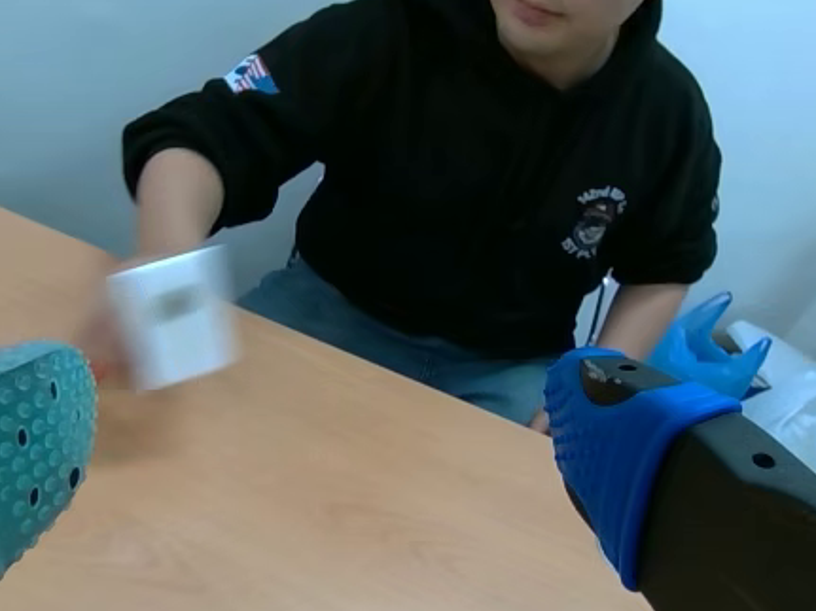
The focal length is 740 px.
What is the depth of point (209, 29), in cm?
98.8
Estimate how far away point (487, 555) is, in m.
0.564
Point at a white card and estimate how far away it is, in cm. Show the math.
Pixel: (171, 303)
Endpoints: (162, 261), (193, 377)
Size in the image = √((193 − 162)² + (377 − 261)²) = 120 px
Real size ≈ 8.0 cm
Depth = focal length × real size ÷ size in the image = 740 × 8.0 ÷ 120 = 49.3 cm
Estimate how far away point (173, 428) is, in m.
0.564
